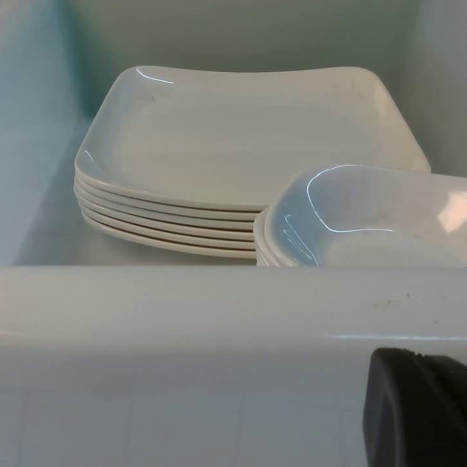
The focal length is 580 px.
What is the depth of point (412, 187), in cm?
31.3
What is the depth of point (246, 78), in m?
0.534
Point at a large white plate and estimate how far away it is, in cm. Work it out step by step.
Position in the image: (202, 140)
Edge pixels: (86, 137), (414, 139)
Size in pixels = sqrt((414 - 86)**2 + (139 - 137)**2) = 328 px
Real size ~ 23.9 cm
Distance from the camera = focal length * real size / size in pixels = 580 * 23.9 / 328 = 42.3 cm
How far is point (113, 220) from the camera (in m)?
0.376
